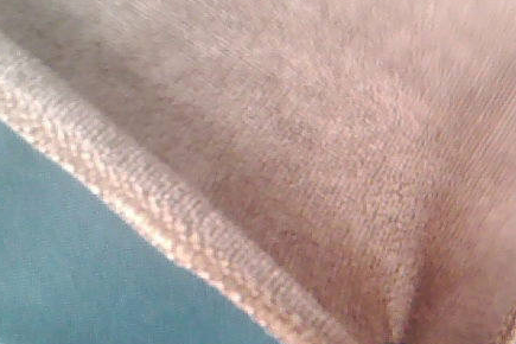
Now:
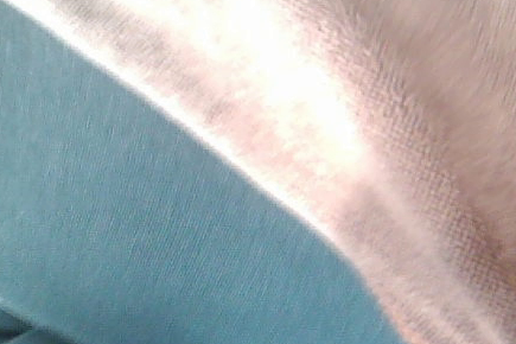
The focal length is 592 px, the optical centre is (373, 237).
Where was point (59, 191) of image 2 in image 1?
[86, 264]
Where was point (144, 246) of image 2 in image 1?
[157, 318]
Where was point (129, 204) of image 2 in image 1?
[150, 280]
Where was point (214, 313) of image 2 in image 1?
out of view
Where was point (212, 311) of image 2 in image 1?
out of view
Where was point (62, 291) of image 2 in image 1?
out of view
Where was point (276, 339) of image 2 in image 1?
out of view
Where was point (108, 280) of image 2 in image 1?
out of view
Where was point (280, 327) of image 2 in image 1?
out of view
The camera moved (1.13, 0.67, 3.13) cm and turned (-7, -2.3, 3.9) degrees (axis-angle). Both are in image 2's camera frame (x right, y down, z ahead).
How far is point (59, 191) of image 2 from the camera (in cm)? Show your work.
Match in image 1: (86, 264)
Lens distortion: small
With the camera's turn undone = (86, 264) rotated by (7, 2.3, -3.9) degrees = (115, 210)
Disparity in x = 115 − 59 = 56 px
Pixels from centre = 115 − 373 = -258 px
Depth = (focal length × move right − pixels from centre × move ahead) / disparity = (592 × 1.13 − (-258) × 3.13) / 56 = (668.96 − (-807.54)) / 56 = 1476.5 / 56 = 26.4 cm
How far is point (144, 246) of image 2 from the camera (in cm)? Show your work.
Match in image 1: (157, 318)
Lens distortion: small
With the camera's turn undone = (157, 318) rotated by (7, 2.3, -3.9) degrees = (189, 258)
Disparity in x = 189 − 144 = 45 px
Pixels from centre = 189 − 373 = -184 px
Depth = (focal length × move right − pixels from centre × move ahead) / disparity = (592 × 1.13 − (-184) × 3.13) / 45 = (668.96 − (-575.92)) / 45 = 1244.88 / 45 = 27.7 cm
